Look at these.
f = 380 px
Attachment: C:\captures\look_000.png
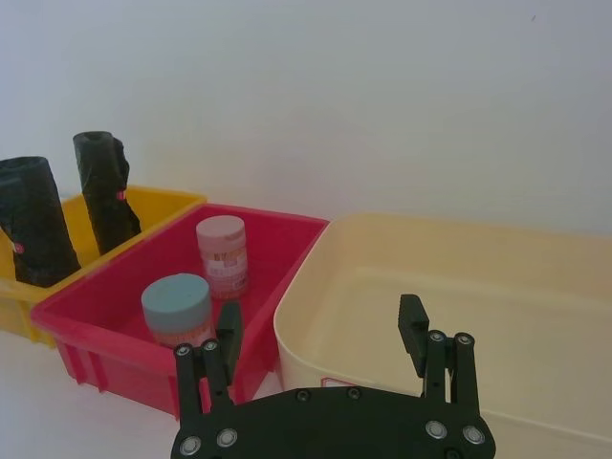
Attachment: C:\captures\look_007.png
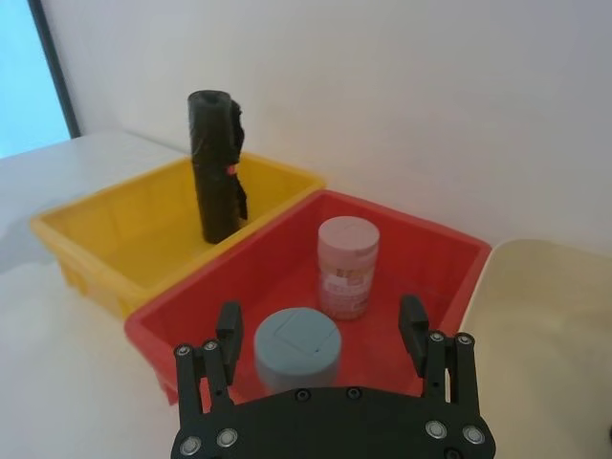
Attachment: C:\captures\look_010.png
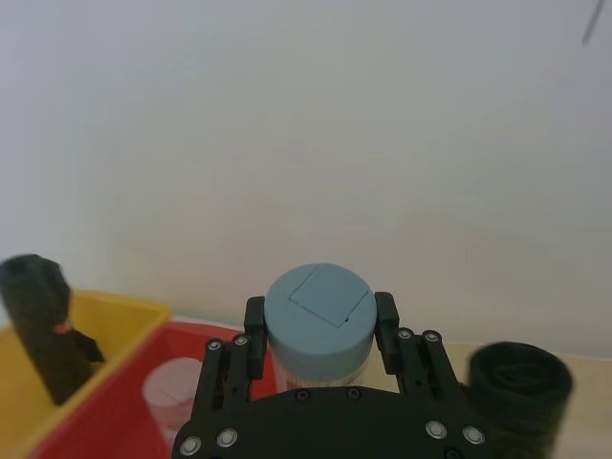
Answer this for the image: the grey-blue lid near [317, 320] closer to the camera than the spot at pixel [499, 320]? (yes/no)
yes
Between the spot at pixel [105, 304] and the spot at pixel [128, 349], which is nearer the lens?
the spot at pixel [128, 349]
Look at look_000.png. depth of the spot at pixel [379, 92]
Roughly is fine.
approx. 0.45 m
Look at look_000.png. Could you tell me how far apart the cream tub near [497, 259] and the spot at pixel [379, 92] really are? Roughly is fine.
approx. 0.23 m
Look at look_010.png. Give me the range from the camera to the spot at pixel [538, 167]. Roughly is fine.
approx. 0.30 m
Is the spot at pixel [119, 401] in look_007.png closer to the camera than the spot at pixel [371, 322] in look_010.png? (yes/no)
no
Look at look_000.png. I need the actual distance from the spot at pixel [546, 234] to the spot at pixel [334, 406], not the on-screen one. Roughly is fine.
approx. 0.37 m
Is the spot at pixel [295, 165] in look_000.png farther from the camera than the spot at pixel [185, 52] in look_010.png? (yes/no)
yes
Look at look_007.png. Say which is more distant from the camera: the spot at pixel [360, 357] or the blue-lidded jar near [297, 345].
the spot at pixel [360, 357]
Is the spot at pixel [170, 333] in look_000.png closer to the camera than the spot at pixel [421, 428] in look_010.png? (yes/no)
no
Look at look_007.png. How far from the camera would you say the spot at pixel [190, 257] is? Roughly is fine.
approx. 0.41 m
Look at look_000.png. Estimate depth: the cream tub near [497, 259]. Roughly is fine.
approx. 0.40 m
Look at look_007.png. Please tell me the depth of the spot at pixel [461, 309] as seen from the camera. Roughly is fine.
approx. 0.25 m
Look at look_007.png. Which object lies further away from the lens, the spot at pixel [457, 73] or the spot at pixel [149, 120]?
the spot at pixel [149, 120]
